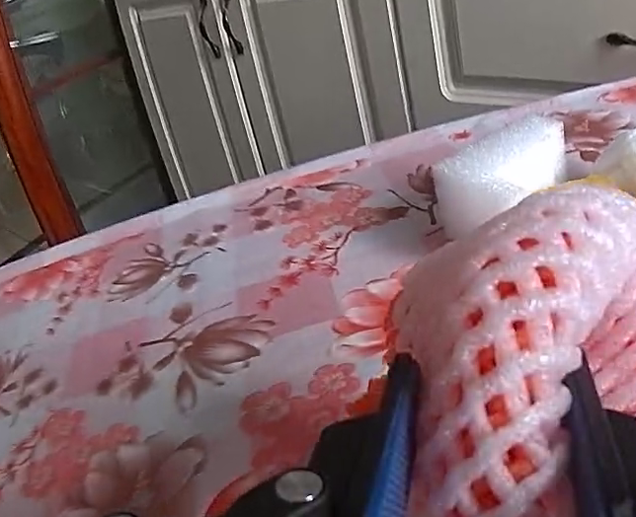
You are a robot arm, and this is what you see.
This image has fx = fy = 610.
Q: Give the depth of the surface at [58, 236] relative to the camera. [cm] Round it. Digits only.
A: 140
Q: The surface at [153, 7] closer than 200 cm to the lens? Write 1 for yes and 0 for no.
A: 1
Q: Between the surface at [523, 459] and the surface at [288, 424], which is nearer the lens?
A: surface at [523, 459]
